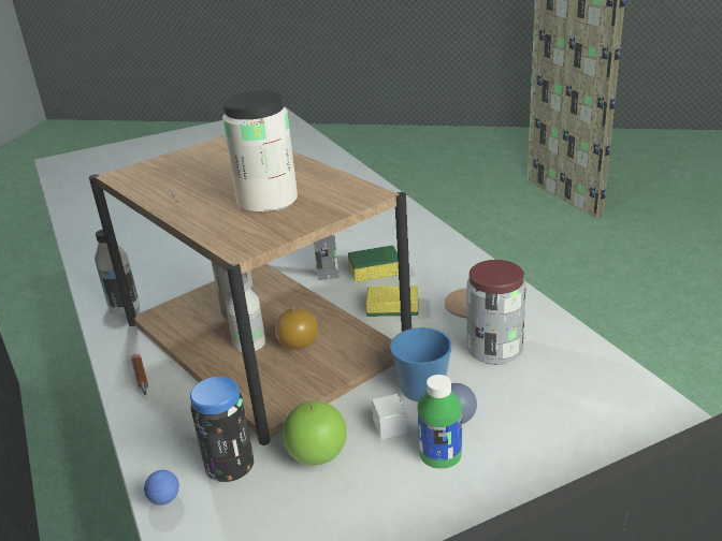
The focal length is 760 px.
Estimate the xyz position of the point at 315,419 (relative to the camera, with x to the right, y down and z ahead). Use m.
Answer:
(-0.058, 0.190, 0.963)

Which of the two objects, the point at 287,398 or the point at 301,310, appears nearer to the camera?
the point at 287,398

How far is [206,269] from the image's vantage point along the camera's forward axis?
1477 millimetres

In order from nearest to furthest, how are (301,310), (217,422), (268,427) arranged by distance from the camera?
(217,422) < (268,427) < (301,310)

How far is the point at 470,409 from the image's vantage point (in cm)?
101.8

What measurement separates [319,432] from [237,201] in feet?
1.08

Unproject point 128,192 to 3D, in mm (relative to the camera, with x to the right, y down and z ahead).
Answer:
(-345, -115, 1122)

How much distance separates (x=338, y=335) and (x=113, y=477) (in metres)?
1.06

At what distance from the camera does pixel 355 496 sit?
946 millimetres

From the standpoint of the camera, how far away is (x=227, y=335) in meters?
1.25

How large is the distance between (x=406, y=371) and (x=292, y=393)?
17.4cm

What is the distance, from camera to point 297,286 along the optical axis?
4.497 feet

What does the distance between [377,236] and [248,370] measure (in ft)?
2.08

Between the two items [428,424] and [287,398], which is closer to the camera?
[428,424]

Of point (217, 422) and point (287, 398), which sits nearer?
point (217, 422)

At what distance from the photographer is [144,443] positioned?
3.470ft

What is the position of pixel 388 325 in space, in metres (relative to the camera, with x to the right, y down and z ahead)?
(0.046, 0.093, 1.267)

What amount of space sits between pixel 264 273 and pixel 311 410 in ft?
1.61

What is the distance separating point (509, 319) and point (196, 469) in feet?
1.61

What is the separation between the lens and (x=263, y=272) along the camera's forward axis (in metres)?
1.42

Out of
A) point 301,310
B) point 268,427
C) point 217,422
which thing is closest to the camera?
point 217,422

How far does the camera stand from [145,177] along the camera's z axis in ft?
3.83

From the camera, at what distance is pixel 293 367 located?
1.16 metres
